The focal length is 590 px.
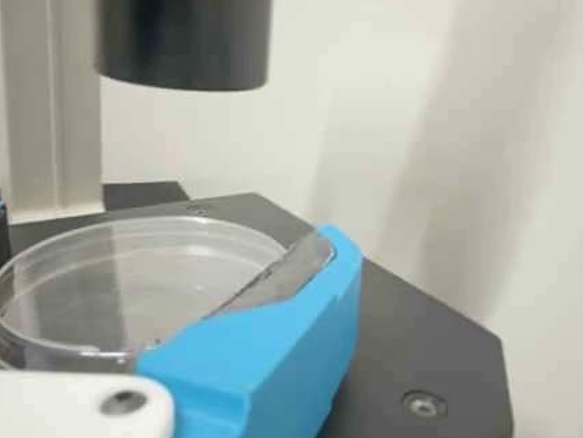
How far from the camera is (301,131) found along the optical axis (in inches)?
16.97

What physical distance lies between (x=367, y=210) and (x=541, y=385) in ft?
0.48

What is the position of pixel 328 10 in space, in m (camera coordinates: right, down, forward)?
(0.025, -0.138, 0.384)

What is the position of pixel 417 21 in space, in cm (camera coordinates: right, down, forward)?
(7.3, -11.4, 33.4)

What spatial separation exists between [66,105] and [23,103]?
0.02 m

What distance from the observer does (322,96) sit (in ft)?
1.33

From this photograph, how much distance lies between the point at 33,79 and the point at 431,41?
0.20 m

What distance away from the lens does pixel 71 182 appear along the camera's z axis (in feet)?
0.97

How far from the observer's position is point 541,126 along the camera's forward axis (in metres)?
0.29

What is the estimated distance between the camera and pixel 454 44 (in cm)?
31.7

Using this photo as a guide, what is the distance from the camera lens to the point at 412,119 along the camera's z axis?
351 mm

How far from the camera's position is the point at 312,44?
1.319 ft

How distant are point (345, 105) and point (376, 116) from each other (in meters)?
0.03

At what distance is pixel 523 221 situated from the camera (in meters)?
0.31

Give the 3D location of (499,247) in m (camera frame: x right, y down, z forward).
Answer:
(0.116, 0.016, 0.327)

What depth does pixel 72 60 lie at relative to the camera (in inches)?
11.00
